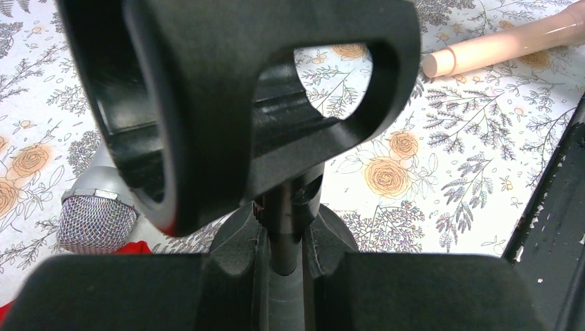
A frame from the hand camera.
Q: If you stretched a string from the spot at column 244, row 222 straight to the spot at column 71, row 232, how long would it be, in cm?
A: Roughly 14.2 cm.
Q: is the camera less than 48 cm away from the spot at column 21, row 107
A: yes
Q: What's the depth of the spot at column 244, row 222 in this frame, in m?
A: About 0.112 m.
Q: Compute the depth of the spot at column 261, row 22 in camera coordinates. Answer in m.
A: The spot at column 261, row 22 sits about 0.038 m away.
